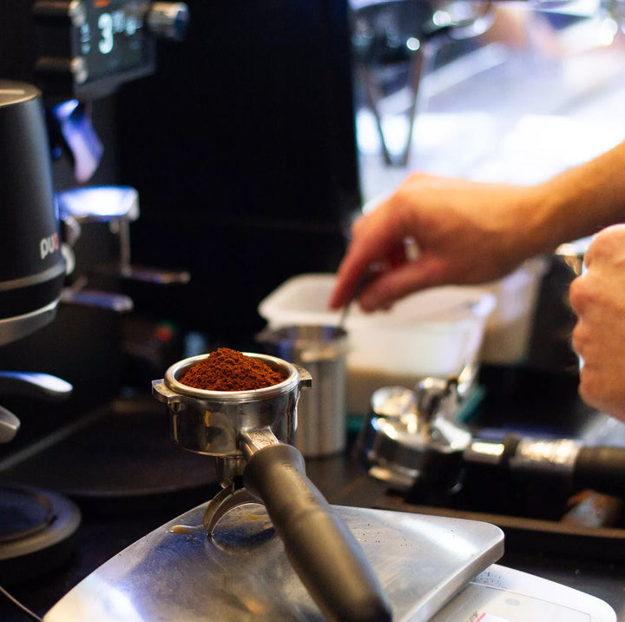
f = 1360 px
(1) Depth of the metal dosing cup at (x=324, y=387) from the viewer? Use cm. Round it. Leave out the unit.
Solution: 89
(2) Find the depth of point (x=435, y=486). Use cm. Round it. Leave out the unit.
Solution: 83
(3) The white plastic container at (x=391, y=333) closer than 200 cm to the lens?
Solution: Yes
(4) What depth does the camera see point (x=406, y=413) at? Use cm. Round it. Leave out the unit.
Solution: 86
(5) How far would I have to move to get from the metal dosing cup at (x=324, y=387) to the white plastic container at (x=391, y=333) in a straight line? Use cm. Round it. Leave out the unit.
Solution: 10
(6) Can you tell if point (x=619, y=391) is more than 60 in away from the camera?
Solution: No
